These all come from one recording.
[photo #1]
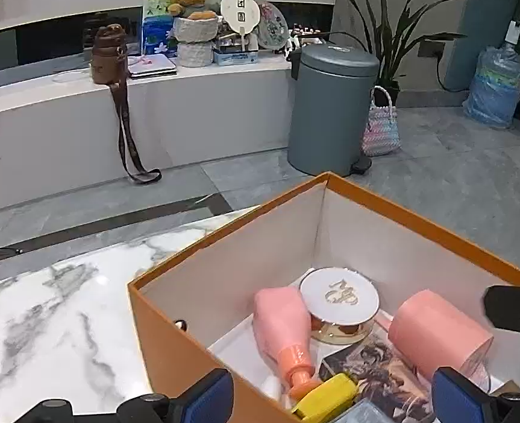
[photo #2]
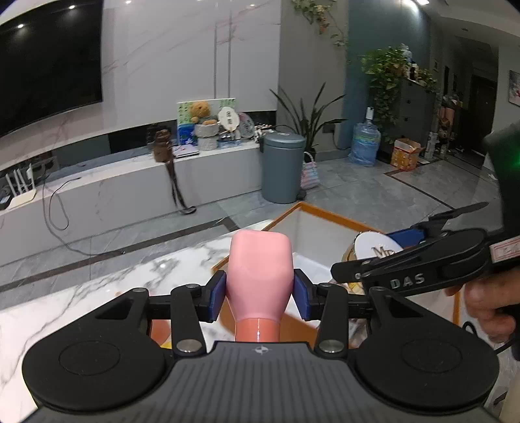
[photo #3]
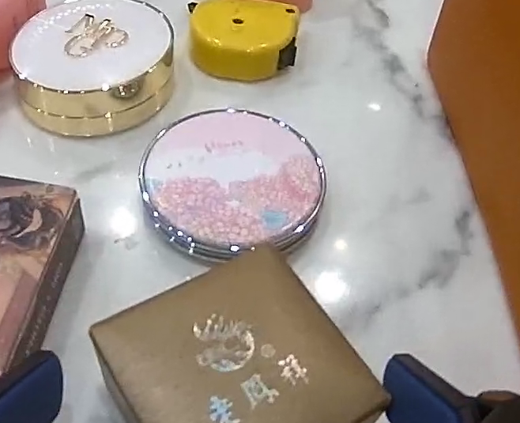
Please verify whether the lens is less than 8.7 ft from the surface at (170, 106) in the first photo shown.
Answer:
Yes
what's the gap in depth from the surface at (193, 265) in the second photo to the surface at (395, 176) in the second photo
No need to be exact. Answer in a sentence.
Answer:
Measured from the camera, the surface at (395, 176) in the second photo sits behind the surface at (193, 265) in the second photo by 5 ft.
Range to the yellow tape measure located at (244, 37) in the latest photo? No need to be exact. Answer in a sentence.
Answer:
The distance between the lens and the yellow tape measure located at (244, 37) in the latest photo is 1 ft.
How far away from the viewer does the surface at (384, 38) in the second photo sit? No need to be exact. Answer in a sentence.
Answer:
As far as I can tell, the surface at (384, 38) in the second photo is 6 ft from the camera.
